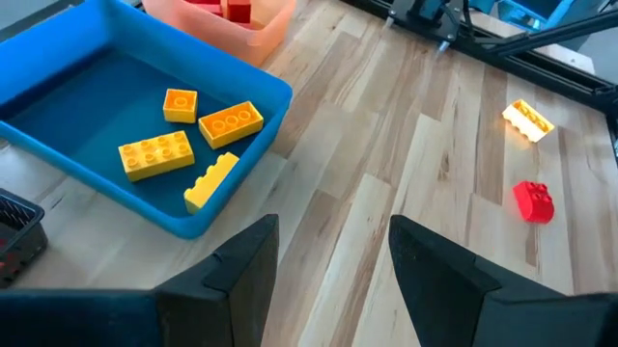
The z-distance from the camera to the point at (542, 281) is 341 mm.
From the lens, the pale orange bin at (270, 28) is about 390 mm away.
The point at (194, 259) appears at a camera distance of 284 mm.
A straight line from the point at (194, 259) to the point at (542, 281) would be 368 mm long.
